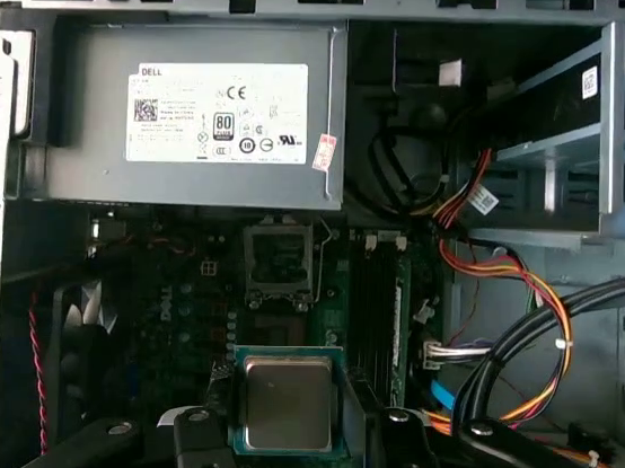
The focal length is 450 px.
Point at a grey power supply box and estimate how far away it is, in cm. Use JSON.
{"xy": [196, 112], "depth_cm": 19.3}
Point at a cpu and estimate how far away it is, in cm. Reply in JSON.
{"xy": [288, 403], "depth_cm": 15.1}
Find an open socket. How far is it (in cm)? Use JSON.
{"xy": [278, 261], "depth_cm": 33.2}
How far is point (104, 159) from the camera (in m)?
0.194
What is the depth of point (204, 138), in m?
0.192
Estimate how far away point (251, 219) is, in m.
0.335
